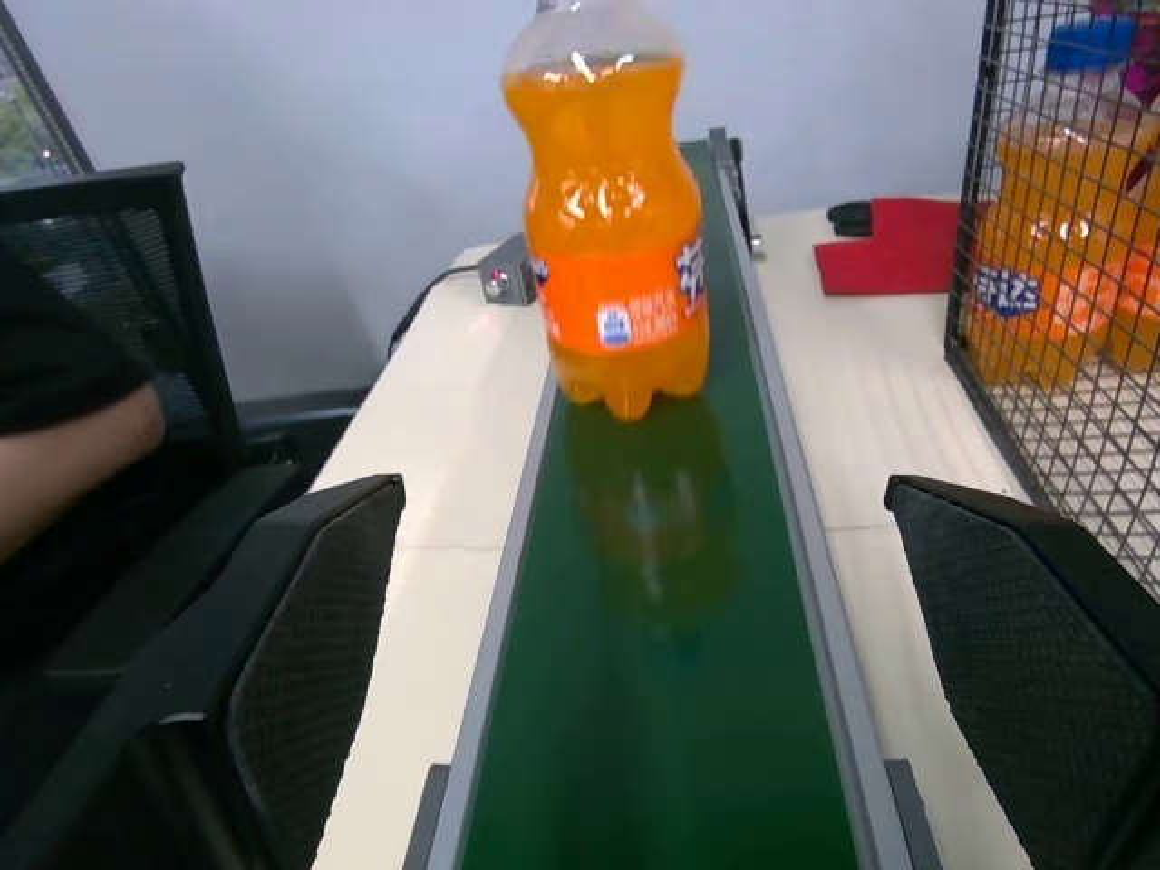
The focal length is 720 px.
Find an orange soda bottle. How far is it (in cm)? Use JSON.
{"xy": [613, 236], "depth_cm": 24.6}
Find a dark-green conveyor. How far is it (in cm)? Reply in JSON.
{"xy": [662, 689], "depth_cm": 17.2}
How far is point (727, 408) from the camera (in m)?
0.270
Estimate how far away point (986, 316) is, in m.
0.352
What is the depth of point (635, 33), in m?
0.232
